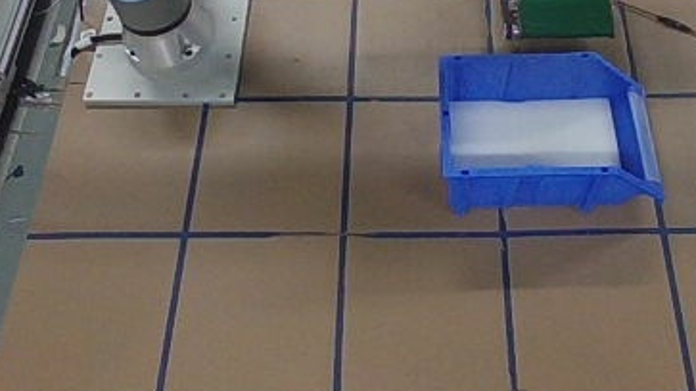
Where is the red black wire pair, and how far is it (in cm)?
(677, 27), 124.5 cm
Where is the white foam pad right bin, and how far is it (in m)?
(486, 133), 1.114 m
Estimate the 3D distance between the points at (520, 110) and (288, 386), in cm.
54.0
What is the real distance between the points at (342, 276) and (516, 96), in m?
0.391
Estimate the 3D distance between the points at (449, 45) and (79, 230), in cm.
66.2
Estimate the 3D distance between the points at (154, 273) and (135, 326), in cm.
7.9
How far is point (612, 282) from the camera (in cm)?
102.4
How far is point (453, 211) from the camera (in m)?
1.078
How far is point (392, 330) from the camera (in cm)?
99.3
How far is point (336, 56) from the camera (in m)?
1.226
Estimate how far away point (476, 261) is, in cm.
104.1
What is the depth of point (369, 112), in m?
1.168
